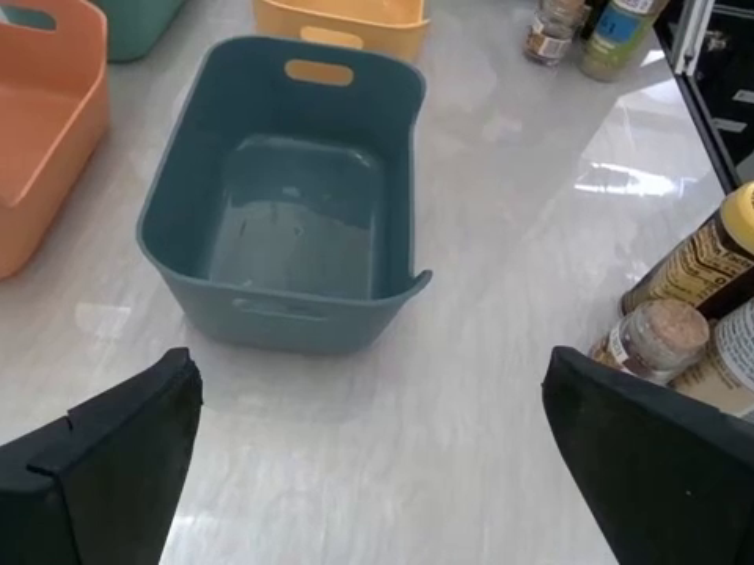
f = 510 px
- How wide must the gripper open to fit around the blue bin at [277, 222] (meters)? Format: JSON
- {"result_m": 0.149}
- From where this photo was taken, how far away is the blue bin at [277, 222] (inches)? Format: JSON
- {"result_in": 13.8}
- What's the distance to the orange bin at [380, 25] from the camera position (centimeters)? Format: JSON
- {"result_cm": 36.5}
